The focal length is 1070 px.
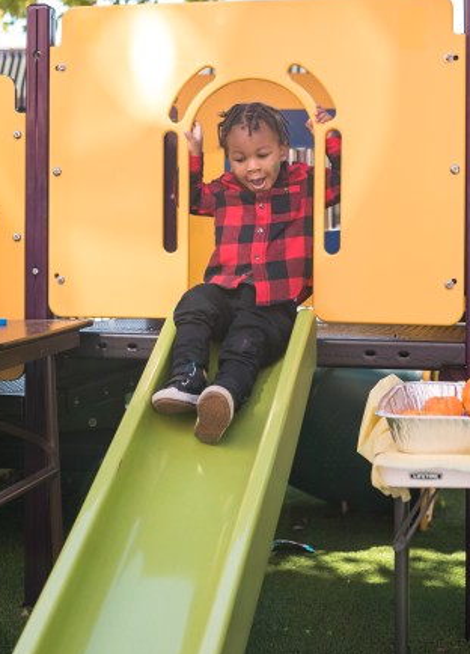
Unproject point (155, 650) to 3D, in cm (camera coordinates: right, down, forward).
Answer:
(-20, 81, 278)

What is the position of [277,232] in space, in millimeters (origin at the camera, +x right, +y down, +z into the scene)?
(176, -387, 4388)

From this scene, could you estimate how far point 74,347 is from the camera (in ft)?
13.7

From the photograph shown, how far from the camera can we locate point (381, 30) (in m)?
4.02

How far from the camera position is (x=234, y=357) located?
3.74 meters

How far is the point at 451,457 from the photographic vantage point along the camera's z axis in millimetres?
2717

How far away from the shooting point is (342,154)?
4.10 metres

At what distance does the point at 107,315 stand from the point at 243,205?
0.73 meters

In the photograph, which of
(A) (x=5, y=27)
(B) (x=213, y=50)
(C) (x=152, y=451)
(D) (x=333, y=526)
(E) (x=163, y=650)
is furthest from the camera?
(A) (x=5, y=27)

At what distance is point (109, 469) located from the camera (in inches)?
130

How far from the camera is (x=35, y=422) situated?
438 centimetres

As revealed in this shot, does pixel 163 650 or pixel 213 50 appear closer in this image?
pixel 163 650

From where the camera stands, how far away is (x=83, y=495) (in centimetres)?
572

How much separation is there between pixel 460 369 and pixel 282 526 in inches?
63.8

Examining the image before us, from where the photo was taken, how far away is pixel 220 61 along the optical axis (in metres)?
4.15

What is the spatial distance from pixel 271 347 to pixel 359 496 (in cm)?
195

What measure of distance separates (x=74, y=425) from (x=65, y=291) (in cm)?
81

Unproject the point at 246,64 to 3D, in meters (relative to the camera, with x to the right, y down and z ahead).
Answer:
(0.05, -1.03, 4.14)

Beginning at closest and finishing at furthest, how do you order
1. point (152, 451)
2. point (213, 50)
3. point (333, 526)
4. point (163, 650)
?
point (163, 650), point (152, 451), point (213, 50), point (333, 526)

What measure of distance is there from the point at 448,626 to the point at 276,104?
301cm

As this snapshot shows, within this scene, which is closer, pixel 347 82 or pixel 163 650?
pixel 163 650

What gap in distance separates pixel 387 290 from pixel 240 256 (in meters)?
0.66
